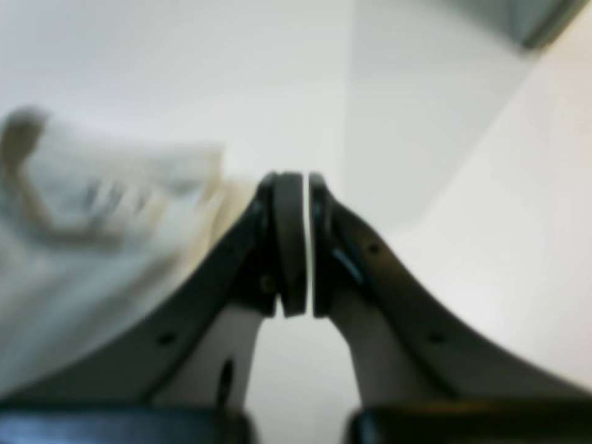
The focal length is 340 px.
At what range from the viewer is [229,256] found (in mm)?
83

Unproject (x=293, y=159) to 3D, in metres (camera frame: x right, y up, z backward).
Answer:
(-0.001, 0.048, -0.258)

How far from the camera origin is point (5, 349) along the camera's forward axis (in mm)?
178

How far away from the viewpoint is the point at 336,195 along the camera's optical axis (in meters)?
0.249

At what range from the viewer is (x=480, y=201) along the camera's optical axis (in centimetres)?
25.8

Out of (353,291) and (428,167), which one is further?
(428,167)

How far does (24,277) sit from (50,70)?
177 millimetres

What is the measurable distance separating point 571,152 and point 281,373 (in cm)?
30.0

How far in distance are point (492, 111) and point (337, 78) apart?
0.458ft

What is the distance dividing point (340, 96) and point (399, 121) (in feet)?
0.178

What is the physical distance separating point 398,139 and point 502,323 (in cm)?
15.5

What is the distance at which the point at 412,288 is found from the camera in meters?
0.069

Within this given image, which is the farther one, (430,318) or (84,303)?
(84,303)

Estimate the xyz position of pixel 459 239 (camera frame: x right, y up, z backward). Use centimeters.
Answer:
(12.0, -1.3, -24.4)

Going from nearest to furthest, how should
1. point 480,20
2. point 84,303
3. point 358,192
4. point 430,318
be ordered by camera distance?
point 430,318 → point 84,303 → point 358,192 → point 480,20

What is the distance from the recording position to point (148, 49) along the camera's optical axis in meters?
0.288

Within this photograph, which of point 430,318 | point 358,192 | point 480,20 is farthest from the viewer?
point 480,20

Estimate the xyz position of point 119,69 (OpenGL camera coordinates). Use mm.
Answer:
(-143, 124, -277)

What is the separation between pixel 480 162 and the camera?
0.272m

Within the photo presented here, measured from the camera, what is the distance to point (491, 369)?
0.049 m

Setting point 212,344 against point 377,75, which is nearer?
point 212,344

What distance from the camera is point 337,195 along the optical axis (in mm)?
249

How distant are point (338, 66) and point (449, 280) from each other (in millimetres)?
202
